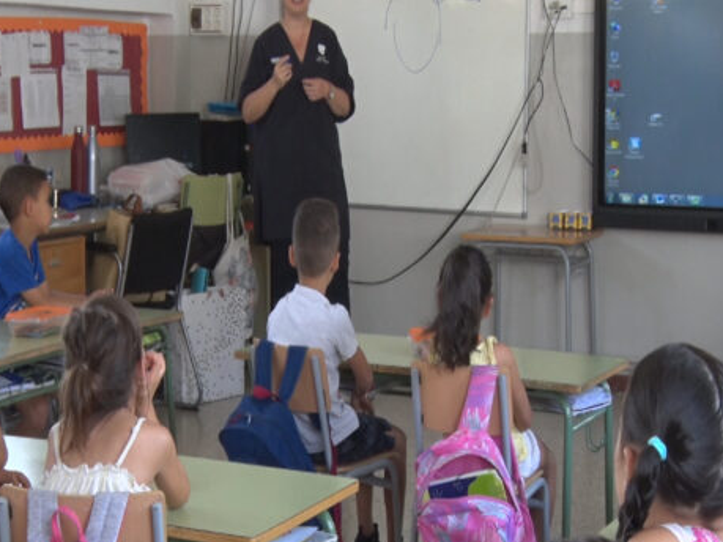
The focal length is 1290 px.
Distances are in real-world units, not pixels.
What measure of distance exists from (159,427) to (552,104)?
396 cm

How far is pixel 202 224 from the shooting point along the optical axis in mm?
6120

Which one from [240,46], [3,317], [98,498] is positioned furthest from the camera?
[240,46]

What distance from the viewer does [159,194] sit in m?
6.17

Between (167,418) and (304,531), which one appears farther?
(167,418)

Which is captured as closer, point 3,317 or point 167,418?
point 3,317

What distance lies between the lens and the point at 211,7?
22.9 ft

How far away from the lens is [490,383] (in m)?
3.35

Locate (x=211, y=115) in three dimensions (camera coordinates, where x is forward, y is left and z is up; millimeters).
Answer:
(6790, 788, 817)

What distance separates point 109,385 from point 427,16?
166 inches

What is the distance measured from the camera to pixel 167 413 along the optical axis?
5563mm

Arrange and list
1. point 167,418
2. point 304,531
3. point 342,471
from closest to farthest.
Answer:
1. point 304,531
2. point 342,471
3. point 167,418

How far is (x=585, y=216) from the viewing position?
241 inches

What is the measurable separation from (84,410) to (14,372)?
1732 mm

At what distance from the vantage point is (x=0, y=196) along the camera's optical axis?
448cm

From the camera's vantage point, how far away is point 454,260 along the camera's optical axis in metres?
3.48

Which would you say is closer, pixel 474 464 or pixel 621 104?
pixel 474 464

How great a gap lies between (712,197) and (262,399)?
306 cm

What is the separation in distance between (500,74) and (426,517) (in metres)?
3.57

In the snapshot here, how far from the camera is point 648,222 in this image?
5984 mm

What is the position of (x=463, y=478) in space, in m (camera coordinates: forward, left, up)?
(3.06, -0.24, -0.49)

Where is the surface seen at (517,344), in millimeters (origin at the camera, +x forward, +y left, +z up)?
(6412, -774, -363)

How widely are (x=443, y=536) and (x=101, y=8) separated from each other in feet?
13.9
